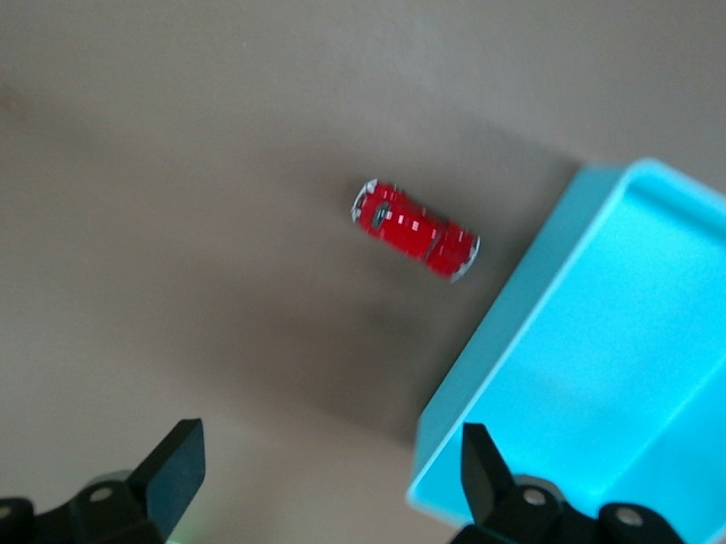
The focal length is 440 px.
gripper axis vs the car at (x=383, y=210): inside 38 millimeters? (Y/N)
=> N
Estimate depth: the car. Reply in plain English.
=> I'd estimate 374 millimeters.
